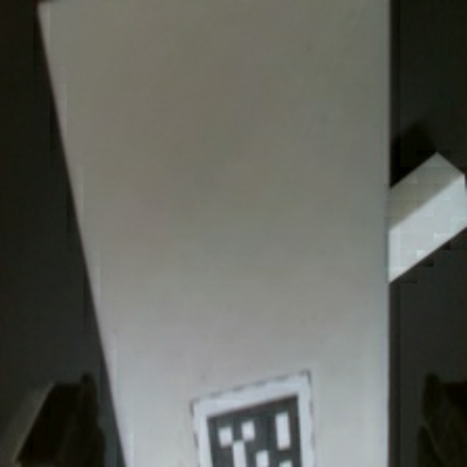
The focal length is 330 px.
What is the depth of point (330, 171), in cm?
6.1
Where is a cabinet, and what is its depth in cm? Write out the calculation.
Location: (230, 209)
Edges: (82, 233), (384, 233)
Size in the image = 384 − 82 = 302 px
True size ≈ 5.7 cm
Distance from the camera = focal length × true size ÷ size in the image = 330 × 5.7 ÷ 302 = 6.2 cm
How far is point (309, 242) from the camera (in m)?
0.063
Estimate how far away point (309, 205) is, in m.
0.062
